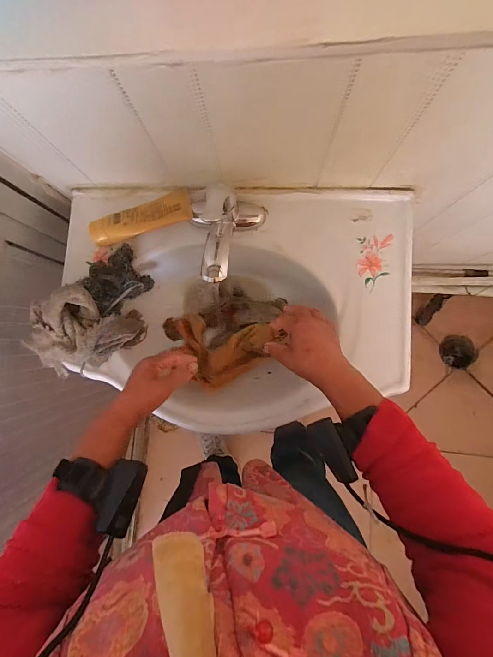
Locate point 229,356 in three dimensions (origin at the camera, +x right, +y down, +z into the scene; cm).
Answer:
(-3.0, 4.1, 53.1)

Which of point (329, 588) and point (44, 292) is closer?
point (329, 588)

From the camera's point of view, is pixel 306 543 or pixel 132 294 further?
pixel 132 294

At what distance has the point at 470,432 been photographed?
51.82 inches

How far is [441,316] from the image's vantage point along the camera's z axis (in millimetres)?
1256

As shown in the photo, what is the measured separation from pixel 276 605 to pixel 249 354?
0.339m

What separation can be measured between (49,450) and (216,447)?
659 mm

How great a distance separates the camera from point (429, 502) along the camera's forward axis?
0.332 metres

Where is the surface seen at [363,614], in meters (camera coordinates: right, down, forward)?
(0.067, 0.166, 0.215)

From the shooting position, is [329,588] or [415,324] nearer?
[329,588]

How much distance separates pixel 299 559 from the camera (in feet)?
0.832

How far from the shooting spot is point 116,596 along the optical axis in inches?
10.05

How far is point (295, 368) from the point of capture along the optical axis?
0.435m

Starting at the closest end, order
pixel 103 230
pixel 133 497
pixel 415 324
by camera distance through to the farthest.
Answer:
pixel 133 497 → pixel 103 230 → pixel 415 324

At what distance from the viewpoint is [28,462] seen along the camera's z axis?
24.75 inches

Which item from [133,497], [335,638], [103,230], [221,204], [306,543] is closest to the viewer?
[335,638]

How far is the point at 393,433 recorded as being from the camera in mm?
349

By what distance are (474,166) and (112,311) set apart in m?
0.589

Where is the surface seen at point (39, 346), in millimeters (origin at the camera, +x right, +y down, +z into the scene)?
(-346, 27, 525)

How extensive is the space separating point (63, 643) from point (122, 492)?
125 mm

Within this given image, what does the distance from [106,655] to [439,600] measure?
242mm

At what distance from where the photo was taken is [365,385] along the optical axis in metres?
0.414

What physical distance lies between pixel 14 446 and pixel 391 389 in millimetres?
665
